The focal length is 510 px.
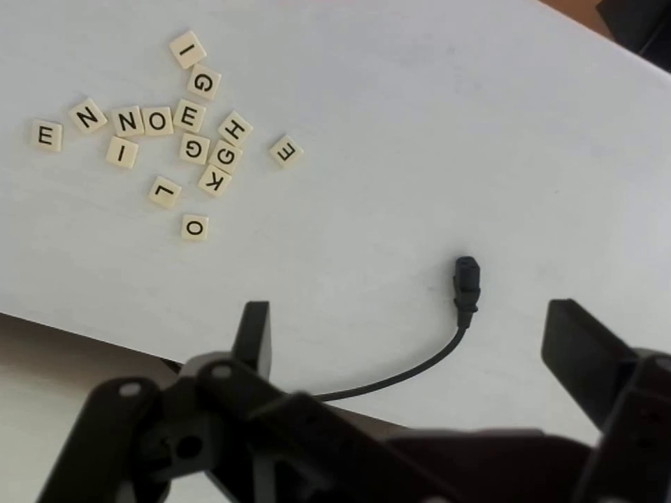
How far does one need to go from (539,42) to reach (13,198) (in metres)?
0.390

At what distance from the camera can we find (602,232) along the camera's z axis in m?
0.435

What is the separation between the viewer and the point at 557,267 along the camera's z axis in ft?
1.450

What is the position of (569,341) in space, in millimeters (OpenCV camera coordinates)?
(66, 26, 149)

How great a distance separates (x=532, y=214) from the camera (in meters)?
0.421

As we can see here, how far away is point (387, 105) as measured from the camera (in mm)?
373

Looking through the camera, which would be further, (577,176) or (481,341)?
(481,341)

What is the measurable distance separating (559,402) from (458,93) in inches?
12.24

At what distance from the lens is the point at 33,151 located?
13.61 inches

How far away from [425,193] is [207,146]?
16.8 cm

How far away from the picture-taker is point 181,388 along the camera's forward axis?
115mm

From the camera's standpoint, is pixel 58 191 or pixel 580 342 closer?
pixel 580 342

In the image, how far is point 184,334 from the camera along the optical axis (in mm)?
413

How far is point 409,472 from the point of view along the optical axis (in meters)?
0.076

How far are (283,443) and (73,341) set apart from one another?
1.344ft

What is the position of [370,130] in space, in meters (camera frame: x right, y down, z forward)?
(0.025, -0.088, 0.378)

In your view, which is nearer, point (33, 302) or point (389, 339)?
point (33, 302)

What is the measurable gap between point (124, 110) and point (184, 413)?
29.0cm

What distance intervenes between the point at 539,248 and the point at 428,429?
19.7cm

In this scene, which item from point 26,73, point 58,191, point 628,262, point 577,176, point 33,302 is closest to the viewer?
point 26,73

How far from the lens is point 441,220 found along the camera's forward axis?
41.2cm

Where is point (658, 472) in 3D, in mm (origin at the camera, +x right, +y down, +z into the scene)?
(48, 33, 78)

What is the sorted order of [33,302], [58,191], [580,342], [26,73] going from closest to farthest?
[580,342] → [26,73] → [58,191] → [33,302]
